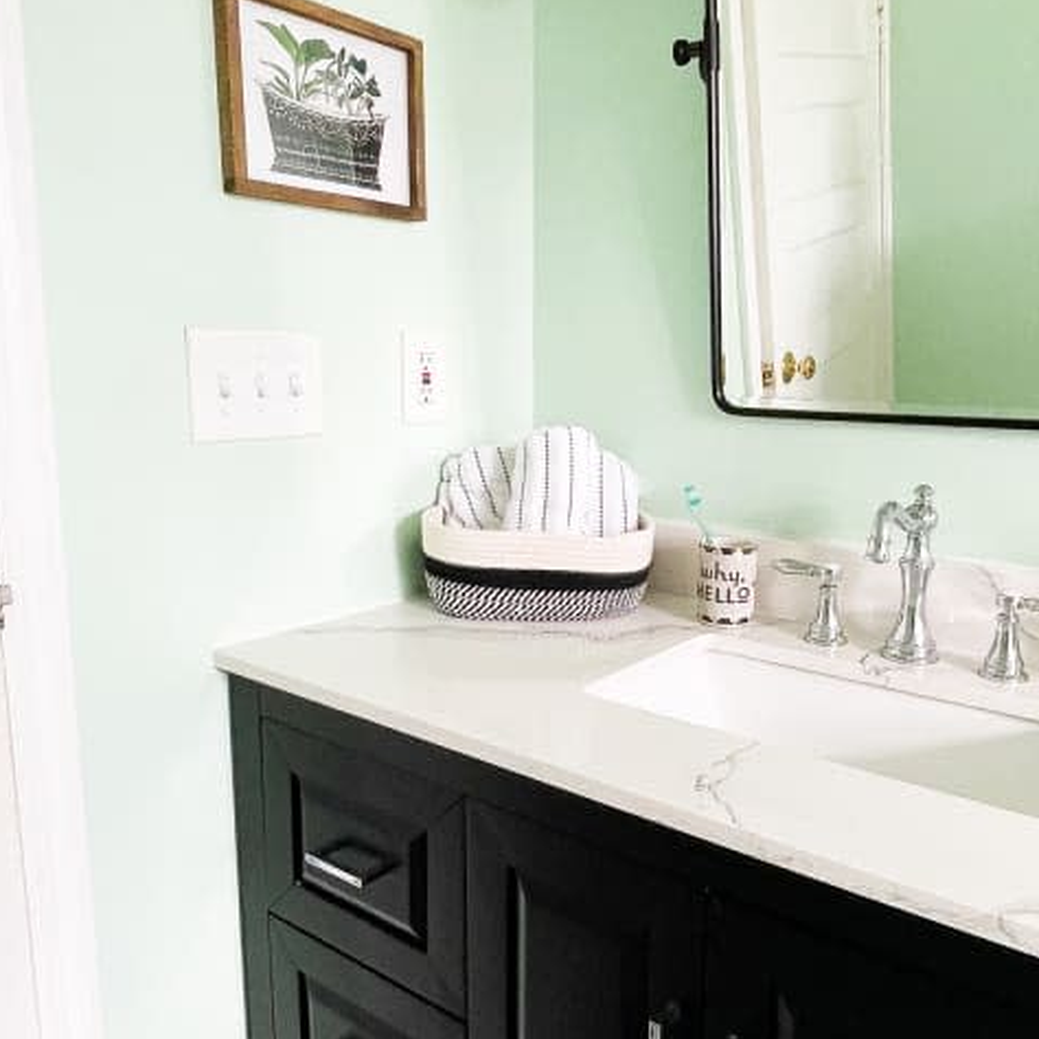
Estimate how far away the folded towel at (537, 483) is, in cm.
119.5
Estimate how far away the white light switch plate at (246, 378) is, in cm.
103.0
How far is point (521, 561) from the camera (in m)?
1.139
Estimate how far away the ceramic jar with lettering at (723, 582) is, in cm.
115.1
